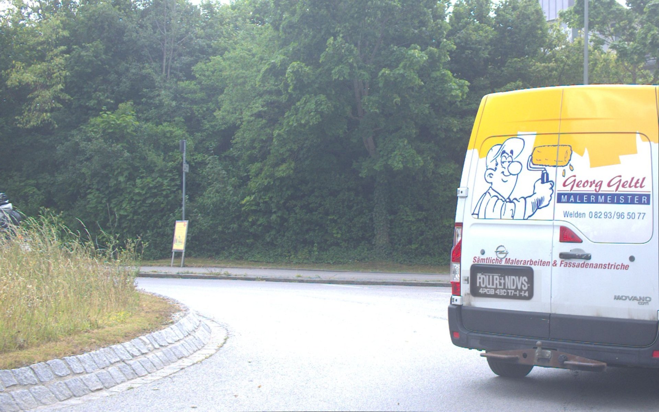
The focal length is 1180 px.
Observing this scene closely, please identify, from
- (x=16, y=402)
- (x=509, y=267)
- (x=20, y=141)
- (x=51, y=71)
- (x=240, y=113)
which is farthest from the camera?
(x=20, y=141)

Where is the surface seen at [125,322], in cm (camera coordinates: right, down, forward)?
(-201, 120, 1172)

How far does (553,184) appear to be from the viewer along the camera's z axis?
8.98 m

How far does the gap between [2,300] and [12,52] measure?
2737cm

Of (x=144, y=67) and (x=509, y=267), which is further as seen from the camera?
(x=144, y=67)

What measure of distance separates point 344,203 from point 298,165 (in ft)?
5.78

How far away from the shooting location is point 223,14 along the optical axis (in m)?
38.9

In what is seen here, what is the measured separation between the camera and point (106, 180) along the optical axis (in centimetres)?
3379

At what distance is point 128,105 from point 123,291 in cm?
2134

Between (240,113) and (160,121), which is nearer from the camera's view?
(240,113)

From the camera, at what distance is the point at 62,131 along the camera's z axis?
40.3m

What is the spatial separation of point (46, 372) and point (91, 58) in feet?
91.7

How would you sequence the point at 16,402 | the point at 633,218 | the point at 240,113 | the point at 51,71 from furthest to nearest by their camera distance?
the point at 51,71
the point at 240,113
the point at 633,218
the point at 16,402

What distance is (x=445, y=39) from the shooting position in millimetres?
30518

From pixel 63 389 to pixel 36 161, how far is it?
97.3 feet

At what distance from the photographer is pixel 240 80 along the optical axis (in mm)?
32143

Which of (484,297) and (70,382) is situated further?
(484,297)

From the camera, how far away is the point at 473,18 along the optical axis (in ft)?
108

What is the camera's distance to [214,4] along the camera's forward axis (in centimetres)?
3861

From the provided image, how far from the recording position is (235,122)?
114 feet

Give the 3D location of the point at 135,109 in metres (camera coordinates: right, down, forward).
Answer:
(-5.62, -2.70, 34.43)

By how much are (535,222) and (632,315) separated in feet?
3.37

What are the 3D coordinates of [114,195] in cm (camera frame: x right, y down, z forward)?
(-609, -18, 3371)
